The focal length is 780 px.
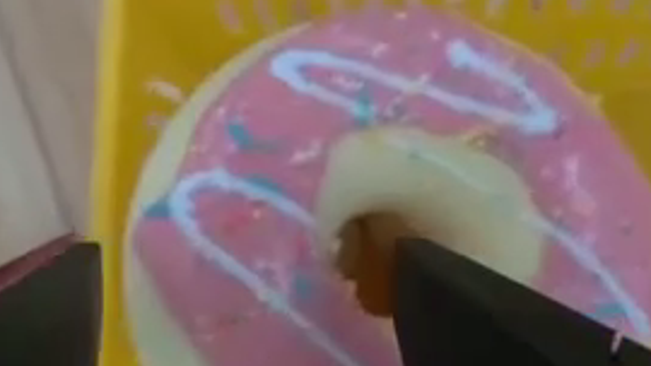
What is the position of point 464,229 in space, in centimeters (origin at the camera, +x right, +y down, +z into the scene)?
(2.0, 0.7, 12.4)

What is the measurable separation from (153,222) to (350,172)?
0.100ft

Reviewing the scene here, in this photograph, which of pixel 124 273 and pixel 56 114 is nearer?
pixel 124 273

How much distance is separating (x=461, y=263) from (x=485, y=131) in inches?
1.09

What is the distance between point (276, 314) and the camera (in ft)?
0.372

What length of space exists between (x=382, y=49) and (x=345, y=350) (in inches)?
1.77

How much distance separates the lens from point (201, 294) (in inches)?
4.42

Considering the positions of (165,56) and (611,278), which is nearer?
(611,278)

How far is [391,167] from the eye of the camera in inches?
4.74

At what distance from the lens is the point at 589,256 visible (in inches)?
4.74

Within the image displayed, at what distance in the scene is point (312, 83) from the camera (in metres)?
0.118

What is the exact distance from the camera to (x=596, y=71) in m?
0.172

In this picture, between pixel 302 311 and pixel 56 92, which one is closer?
pixel 302 311

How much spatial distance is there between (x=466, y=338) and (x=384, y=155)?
0.038 meters

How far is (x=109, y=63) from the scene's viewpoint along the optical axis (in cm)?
13.5

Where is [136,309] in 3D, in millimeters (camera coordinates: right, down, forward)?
(-29, 19, 116)

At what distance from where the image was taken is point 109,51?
0.135 metres
